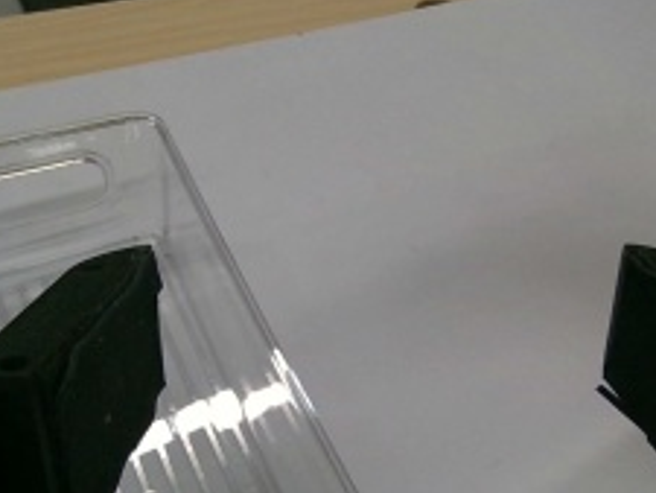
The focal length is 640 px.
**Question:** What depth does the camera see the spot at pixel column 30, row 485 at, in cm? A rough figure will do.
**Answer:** That's 7 cm.

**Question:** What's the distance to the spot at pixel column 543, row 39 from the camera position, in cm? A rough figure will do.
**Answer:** It's 48 cm away.

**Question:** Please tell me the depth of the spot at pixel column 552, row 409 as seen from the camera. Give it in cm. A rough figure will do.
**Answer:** Approximately 29 cm.

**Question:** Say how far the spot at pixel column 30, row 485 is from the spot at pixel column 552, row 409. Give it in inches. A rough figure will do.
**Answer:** 10 in

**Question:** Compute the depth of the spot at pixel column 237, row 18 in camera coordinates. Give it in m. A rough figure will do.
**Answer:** The spot at pixel column 237, row 18 sits about 0.47 m away.

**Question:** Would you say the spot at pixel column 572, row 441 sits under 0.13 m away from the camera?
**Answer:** no

